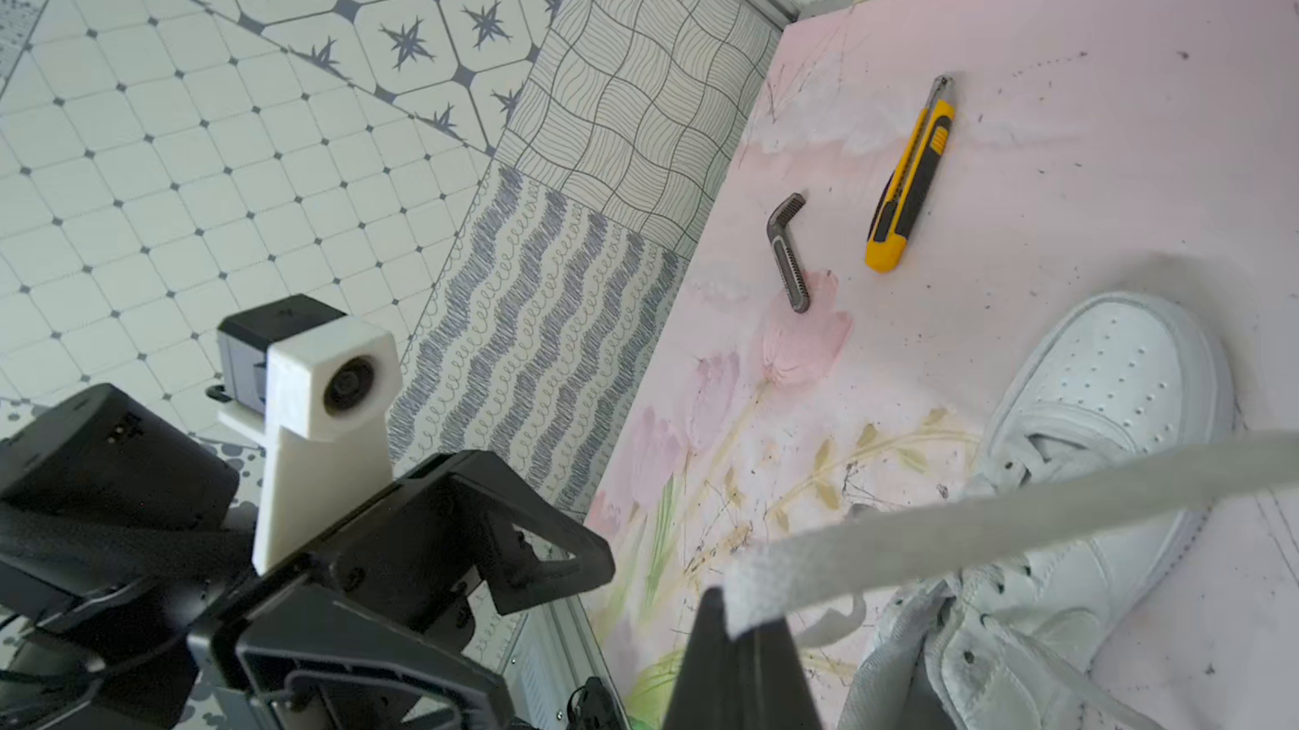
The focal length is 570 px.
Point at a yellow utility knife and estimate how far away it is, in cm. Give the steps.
Location: (901, 204)
Opposite edges: (874, 269), (951, 80)
Size in the image = sqrt((951 - 874)**2 + (269 - 80)**2) = 204 px
Actual size ~ 15.4 cm
Depth = focal length * actual size / size in the image = 570 * 15.4 / 204 = 43.0 cm
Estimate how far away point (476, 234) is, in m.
0.637
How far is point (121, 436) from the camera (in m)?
0.210
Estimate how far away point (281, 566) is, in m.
0.200
